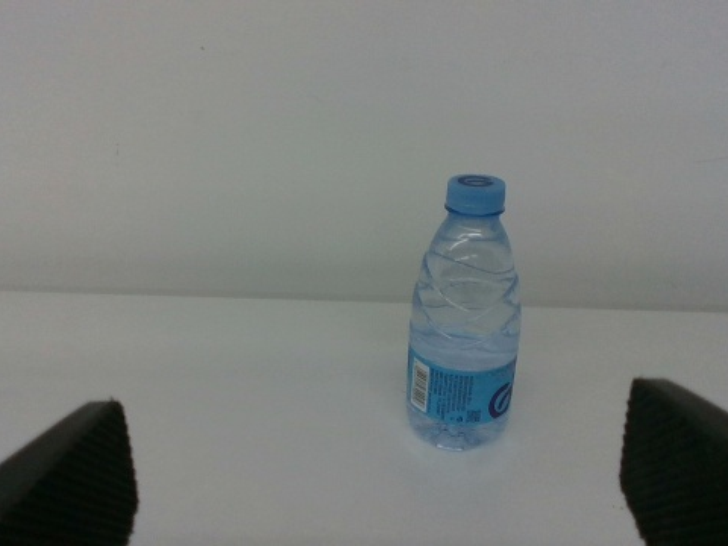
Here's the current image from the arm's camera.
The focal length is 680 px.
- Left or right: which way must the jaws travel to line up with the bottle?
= right
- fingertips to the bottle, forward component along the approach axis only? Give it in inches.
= 9
